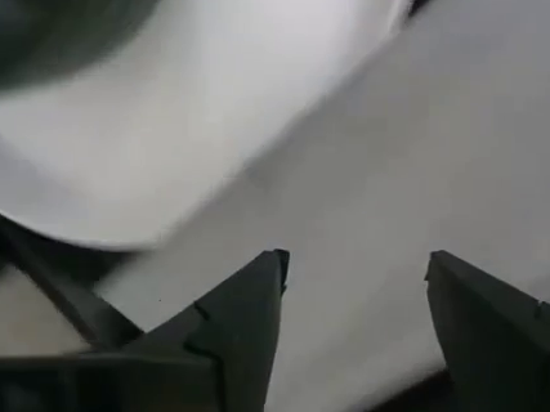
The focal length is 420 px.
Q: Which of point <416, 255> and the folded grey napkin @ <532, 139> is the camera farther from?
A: point <416, 255>
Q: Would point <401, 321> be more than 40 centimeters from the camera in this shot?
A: no
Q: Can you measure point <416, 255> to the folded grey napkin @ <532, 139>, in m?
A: 0.062
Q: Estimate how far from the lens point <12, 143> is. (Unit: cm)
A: 20.6
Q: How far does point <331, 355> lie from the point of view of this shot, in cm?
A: 19.1
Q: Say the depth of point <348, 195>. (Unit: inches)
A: 6.6
